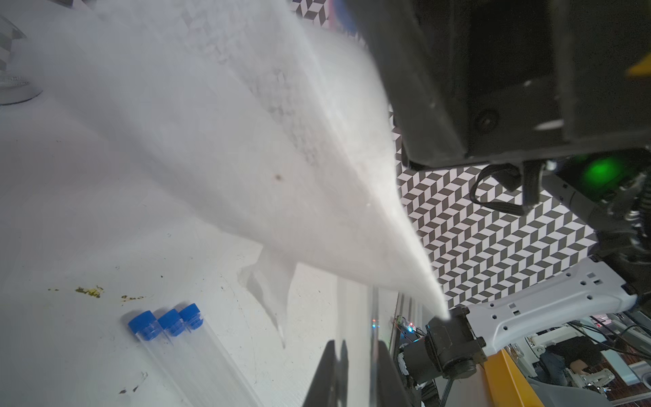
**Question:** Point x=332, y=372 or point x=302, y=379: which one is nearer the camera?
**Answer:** Point x=332, y=372.

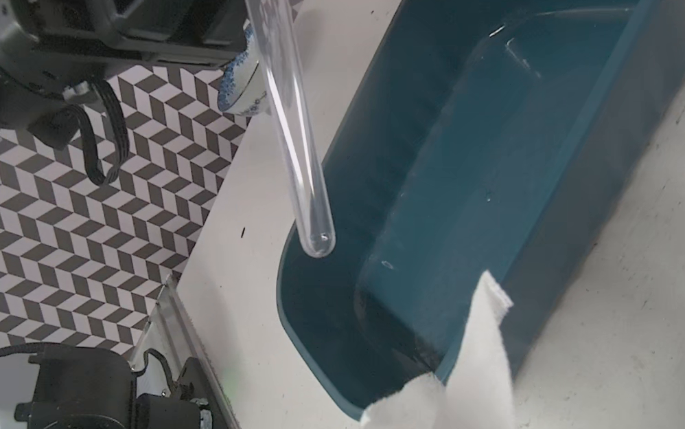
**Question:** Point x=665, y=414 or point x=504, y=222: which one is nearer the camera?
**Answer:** Point x=665, y=414.

